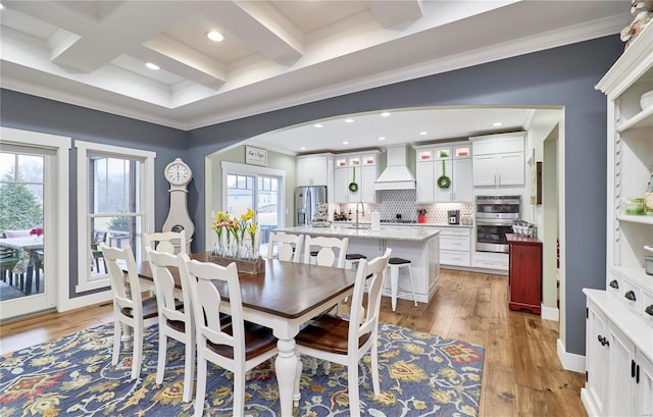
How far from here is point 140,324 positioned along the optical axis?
214cm

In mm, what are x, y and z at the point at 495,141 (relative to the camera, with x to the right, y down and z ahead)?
(3177, -1267, 5523)

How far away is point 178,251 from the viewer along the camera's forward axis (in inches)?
154

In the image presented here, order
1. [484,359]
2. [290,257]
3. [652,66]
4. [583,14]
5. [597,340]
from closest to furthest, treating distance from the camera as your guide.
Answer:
[652,66], [597,340], [583,14], [484,359], [290,257]

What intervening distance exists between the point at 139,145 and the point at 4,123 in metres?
1.33

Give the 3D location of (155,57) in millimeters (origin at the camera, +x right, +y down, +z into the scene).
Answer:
(-1646, -1455, 2828)

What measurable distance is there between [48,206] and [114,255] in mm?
2168

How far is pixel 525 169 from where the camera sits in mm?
5238

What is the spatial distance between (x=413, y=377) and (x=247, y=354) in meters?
1.30

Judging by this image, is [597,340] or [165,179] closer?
[597,340]

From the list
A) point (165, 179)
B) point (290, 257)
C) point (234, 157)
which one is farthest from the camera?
point (234, 157)

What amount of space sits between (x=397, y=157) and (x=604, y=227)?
4.82 metres

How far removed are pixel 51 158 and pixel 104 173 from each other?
585 mm

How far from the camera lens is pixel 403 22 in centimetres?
229

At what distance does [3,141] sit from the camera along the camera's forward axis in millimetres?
3064

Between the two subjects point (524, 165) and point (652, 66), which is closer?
point (652, 66)

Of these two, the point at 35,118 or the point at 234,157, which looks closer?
the point at 35,118

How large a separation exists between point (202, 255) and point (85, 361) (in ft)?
4.06

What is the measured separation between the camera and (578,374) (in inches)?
87.6

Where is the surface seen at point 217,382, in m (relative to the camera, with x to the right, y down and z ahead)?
(-0.78, 1.26, 2.11)

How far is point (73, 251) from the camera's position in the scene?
3605 millimetres

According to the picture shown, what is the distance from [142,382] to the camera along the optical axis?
212 cm

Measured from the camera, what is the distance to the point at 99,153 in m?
3.90
